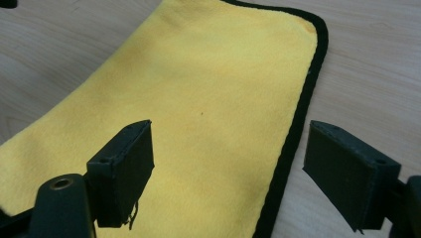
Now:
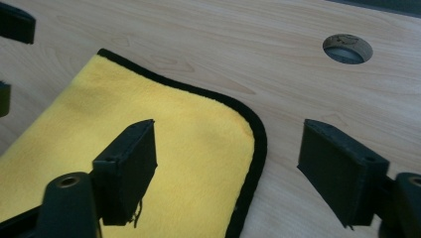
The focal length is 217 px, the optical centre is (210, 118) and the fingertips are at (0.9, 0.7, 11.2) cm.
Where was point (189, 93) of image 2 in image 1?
[257, 9]
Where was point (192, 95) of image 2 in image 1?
[260, 10]
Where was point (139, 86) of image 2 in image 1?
[215, 7]
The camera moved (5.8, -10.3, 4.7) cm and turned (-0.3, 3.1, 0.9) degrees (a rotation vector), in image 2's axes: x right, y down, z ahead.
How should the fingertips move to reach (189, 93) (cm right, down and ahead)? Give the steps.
Same point in image 1: (257, 9)
Lens distortion: small
With the camera's turn undone = (257, 9) rotated by (0.3, -3.1, -0.9) degrees = (243, 8)
Shift in y = 8 − 93 = -85 px
Pixels from centre = 8 − 118 = -110 px
Depth = (focal length × move down − pixels from centre × move ahead) ÷ shift = (217 × (-10.3) − (-110) × 4.7) ÷ (-85) = (-2235.1 − (-517)) ÷ (-85) = -1718.1 ÷ (-85) = 20.2 cm
Right of the camera = (x − centre x) × depth ÷ focal length = (189 − 210) × 20.2 ÷ 217 = -2.0 cm
Down from the camera = (y − centre y) × depth ÷ focal length = (93 − 118) × 20.2 ÷ 217 = -2.3 cm
From the fingertips = (right, down, depth) − fingertips = (-2.0, -2.3, 20.2) − (0.9, 0.7, 11.2) = (-2.9, -3.0, 9.0) cm
Is that point where the fingertips would close? no
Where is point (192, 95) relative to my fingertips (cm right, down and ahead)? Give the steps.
Same point in image 1: (260, 10)
Lens distortion: small
With the camera's turn undone = (260, 10) rotated by (0.3, -3.1, -0.9) degrees = (246, 9)
Shift in y = 9 − 95 = -86 px
Pixels from centre = 9 − 118 = -109 px
Depth = (focal length × move down − pixels from centre × move ahead) ÷ shift = (217 × (-10.3) − (-109) × 4.7) ÷ (-86) = (-2235.1 − (-512.3)) ÷ (-86) = -1722.8 ÷ (-86) = 20.0 cm
Right of the camera = (x − centre x) × depth ÷ focal length = (192 − 210) × 20.0 ÷ 217 = -1.7 cm
Down from the camera = (y − centre y) × depth ÷ focal length = (95 − 118) × 20.0 ÷ 217 = -2.1 cm
From the fingertips = (right, down, depth) − fingertips = (-1.7, -2.1, 20.0) − (0.9, 0.7, 11.2) = (-2.6, -2.8, 8.8) cm
Is that point where the fingertips would close? no
